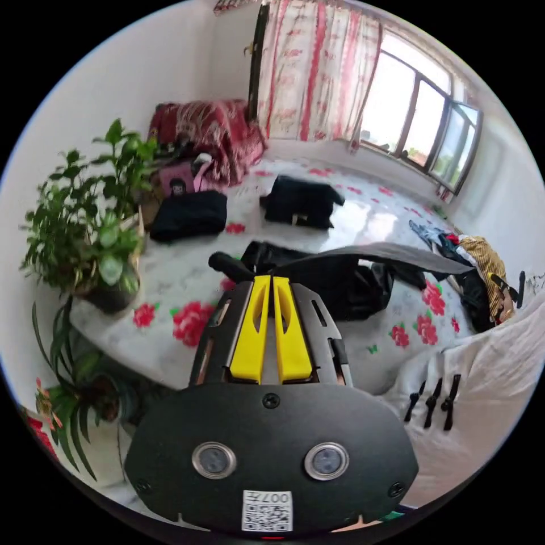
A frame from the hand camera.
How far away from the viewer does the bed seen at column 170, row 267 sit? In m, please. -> 0.453
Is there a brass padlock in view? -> No
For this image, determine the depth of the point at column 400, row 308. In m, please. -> 0.436
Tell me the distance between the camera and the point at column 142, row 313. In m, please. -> 0.346
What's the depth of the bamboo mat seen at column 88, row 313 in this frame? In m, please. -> No bamboo mat in this image
